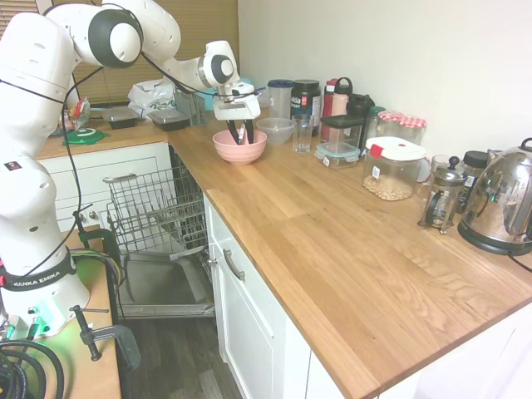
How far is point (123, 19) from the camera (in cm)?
59.4
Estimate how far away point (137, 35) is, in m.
0.630
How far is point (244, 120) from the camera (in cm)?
110.3
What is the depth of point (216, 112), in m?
1.168
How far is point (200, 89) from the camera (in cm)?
100.3
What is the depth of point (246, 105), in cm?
105.3
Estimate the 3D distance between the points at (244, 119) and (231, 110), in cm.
5.8
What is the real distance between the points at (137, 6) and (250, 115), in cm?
46.9
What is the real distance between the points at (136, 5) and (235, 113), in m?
0.481
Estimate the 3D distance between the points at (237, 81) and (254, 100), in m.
0.084
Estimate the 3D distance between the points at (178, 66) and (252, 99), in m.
0.246
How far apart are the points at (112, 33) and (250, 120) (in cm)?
57.0
